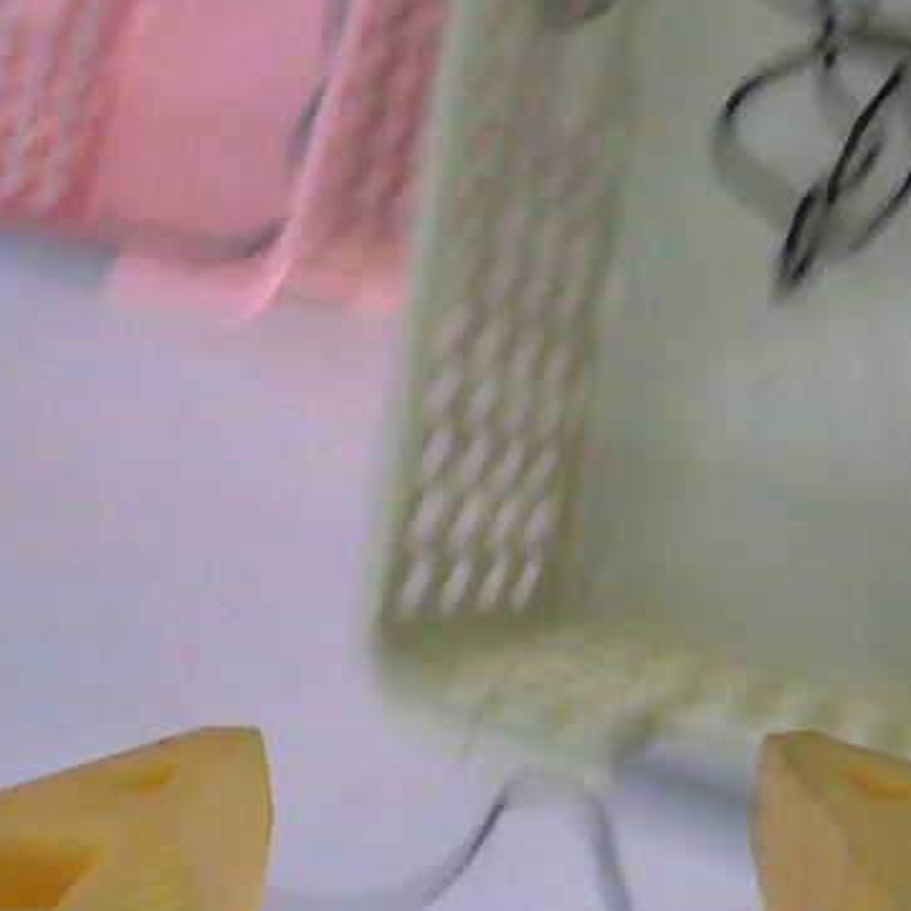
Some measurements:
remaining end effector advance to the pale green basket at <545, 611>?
Roughly 14.9 cm
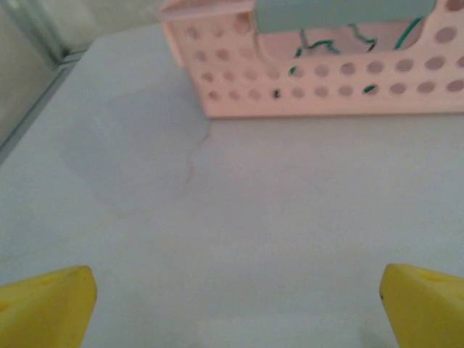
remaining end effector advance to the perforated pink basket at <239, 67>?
Roughly 12.0 cm
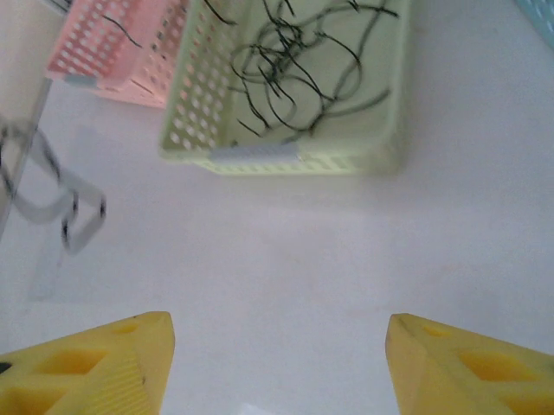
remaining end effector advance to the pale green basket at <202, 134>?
Roughly 27.6 cm
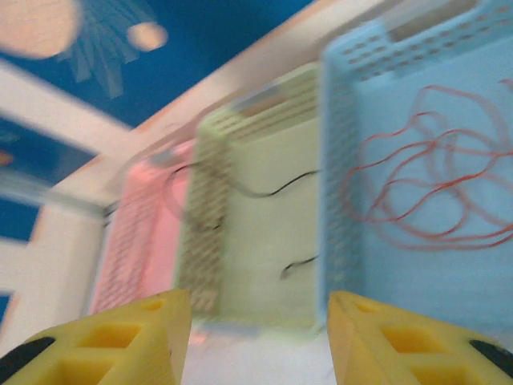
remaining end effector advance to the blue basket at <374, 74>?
Roughly 32.3 cm
